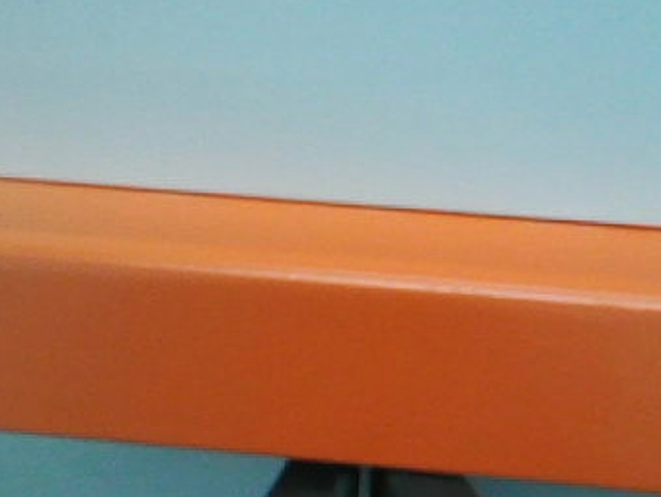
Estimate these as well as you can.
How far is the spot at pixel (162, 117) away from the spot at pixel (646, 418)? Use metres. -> 0.065 m
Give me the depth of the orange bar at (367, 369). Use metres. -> 0.096 m
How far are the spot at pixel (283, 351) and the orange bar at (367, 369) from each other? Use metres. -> 0.009 m
